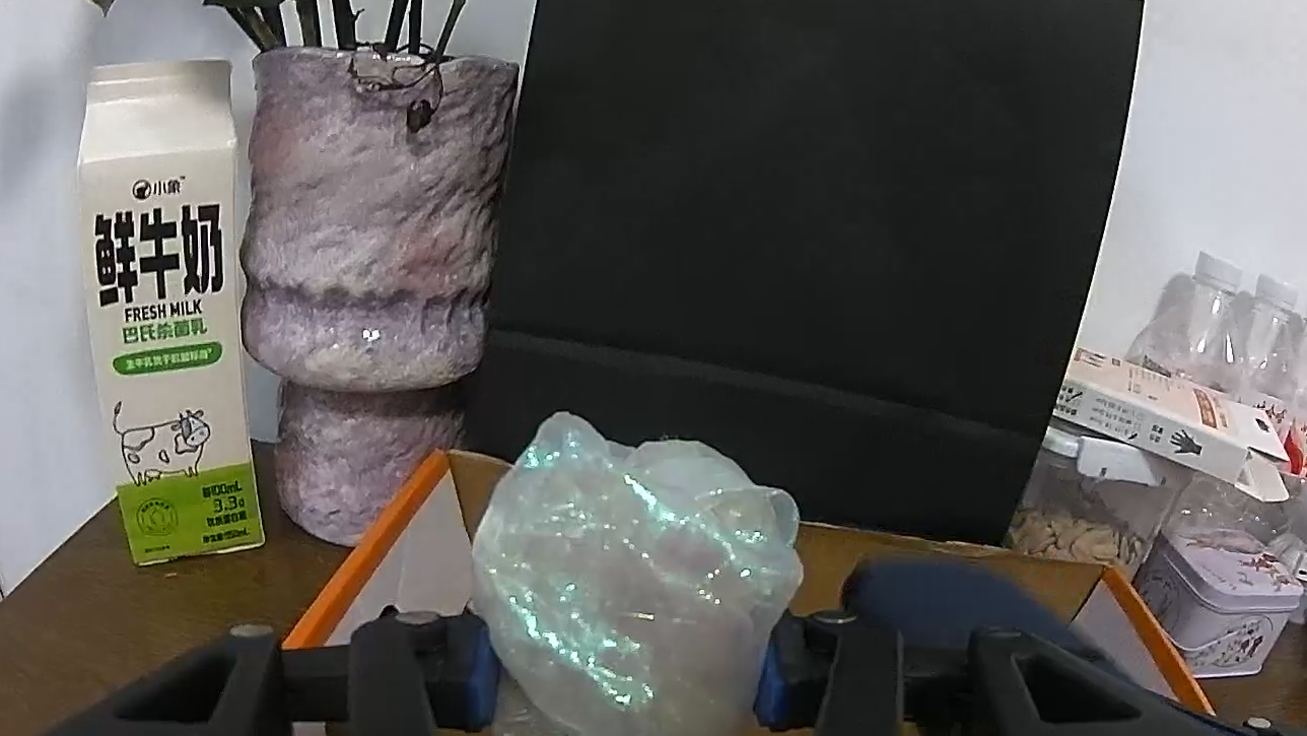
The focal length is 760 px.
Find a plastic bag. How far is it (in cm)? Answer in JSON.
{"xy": [634, 580], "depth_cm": 11.2}
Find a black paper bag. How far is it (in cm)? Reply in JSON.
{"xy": [815, 162], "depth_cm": 28.1}
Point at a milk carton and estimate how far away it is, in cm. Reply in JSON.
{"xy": [161, 140], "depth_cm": 25.5}
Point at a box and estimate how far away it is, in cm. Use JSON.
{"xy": [415, 561], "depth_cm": 28.4}
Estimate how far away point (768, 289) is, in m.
0.301
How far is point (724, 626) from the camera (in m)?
0.111
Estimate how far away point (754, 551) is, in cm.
11.7
